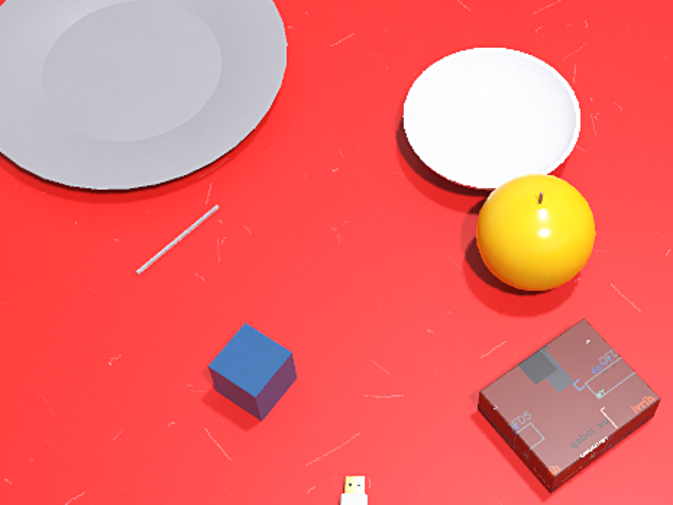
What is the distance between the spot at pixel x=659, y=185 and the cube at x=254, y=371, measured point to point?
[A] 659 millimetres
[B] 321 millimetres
B
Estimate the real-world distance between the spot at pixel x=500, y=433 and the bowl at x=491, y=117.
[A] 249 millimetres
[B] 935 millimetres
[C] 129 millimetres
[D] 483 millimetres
A
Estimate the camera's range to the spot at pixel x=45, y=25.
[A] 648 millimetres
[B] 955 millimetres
B
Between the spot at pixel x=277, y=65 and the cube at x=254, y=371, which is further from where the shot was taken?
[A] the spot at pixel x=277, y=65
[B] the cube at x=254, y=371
A
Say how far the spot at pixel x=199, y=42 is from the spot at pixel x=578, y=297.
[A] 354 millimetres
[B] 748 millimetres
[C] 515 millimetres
A
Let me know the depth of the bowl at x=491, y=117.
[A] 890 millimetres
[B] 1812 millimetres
A
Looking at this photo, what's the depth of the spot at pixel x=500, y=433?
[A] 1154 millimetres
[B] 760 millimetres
B
